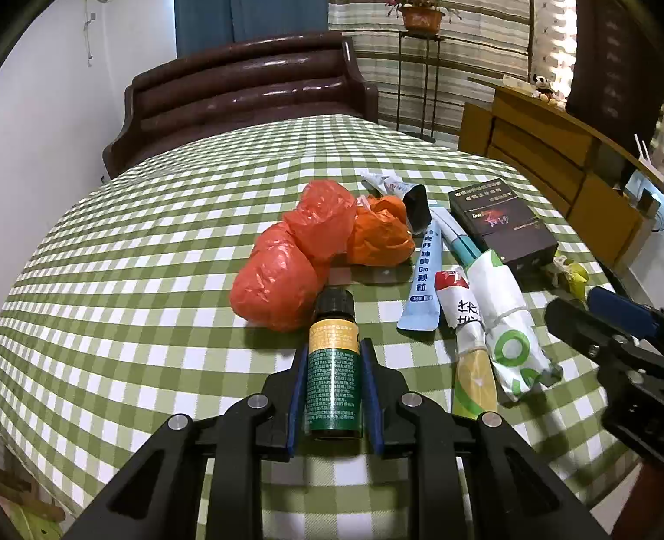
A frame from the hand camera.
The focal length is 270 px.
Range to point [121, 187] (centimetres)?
That's 33.8cm.
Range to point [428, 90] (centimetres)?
That's 152.8cm.
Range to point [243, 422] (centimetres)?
That's 6.4cm.
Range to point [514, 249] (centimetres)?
That's 14.6cm.
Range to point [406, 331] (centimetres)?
That's 14.1cm.
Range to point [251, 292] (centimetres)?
That's 12.2cm.
